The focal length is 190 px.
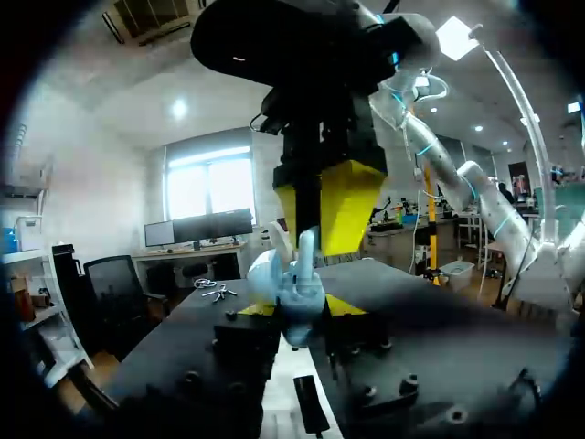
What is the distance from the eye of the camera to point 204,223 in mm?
2314

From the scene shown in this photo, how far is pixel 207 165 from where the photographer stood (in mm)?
2698

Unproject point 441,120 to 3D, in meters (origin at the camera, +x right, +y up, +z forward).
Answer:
(2.578, 1.904, 2.457)

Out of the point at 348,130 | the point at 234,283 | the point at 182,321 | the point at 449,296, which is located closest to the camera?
the point at 348,130

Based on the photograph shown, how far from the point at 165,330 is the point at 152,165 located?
3.344m

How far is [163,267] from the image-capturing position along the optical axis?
2.235 m

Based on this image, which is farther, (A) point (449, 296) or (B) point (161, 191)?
(B) point (161, 191)

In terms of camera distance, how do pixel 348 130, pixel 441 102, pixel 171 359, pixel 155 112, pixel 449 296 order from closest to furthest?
pixel 348 130
pixel 171 359
pixel 449 296
pixel 155 112
pixel 441 102

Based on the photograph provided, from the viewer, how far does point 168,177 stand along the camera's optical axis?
260.5cm

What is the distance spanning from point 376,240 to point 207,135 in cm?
284.7

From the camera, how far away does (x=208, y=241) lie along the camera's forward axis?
7.573ft

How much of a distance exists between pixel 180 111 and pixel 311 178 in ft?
8.965

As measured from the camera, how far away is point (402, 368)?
167 mm

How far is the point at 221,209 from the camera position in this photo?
107.57 inches

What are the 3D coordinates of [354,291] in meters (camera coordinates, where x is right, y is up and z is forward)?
(0.136, -0.173, 0.460)

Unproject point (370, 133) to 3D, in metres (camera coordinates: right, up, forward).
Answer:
(0.029, 0.038, 0.071)

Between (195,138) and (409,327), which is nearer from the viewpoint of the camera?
(409,327)

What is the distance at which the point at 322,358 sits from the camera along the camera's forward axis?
8.83 inches

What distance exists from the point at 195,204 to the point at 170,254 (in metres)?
1.018

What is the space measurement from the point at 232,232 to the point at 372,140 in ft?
8.062

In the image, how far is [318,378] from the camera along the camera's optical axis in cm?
18.2

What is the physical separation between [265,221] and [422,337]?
2.647m

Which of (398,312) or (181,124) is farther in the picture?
(181,124)
